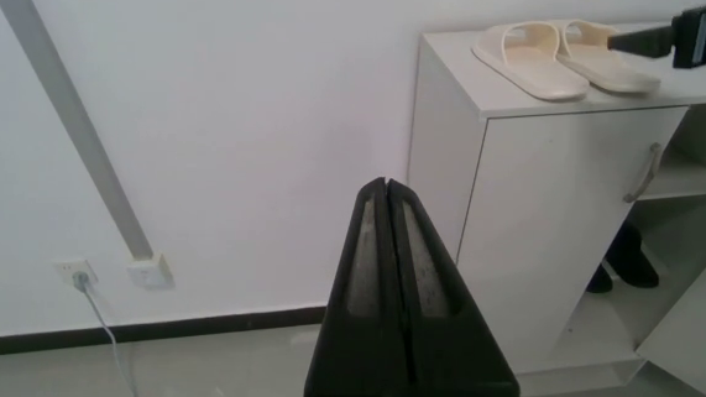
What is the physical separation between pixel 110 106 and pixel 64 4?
0.423 feet

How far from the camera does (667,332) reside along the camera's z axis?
26.38 inches

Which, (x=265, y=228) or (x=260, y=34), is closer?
(x=260, y=34)

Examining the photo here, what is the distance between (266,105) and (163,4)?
17.3cm

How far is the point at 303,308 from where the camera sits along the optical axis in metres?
0.864

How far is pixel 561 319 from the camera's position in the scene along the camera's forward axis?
0.619m

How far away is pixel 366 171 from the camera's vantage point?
2.215ft

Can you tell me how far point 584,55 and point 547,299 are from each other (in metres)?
0.335

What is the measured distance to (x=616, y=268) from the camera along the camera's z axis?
26.82 inches

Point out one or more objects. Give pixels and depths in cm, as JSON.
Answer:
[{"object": "cabinet", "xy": [553, 205], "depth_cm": 43.9}]

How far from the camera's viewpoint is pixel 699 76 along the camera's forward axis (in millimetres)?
404

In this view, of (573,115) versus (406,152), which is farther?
(406,152)

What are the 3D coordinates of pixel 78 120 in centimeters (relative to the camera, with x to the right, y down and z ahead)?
(-37.8, -10.7, 55.5)

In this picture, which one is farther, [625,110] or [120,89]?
[120,89]

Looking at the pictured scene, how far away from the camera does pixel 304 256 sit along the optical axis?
2.548ft

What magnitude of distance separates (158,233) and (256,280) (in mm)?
204

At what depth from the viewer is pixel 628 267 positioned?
2.216 ft

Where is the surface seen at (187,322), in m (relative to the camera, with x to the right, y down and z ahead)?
(-0.347, 0.259, 0.836)
